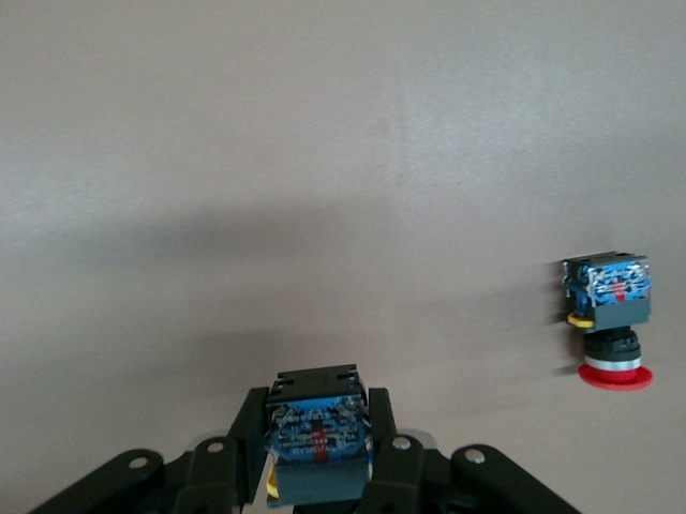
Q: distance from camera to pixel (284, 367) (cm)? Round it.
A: Around 26 cm.
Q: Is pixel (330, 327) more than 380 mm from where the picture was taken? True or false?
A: false
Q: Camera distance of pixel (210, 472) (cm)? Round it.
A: That's 10 cm.
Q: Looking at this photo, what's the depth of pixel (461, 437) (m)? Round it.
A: It's 0.27 m away.
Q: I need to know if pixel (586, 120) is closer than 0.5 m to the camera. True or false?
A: true
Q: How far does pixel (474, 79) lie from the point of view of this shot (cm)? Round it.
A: It's roughly 23 cm from the lens.
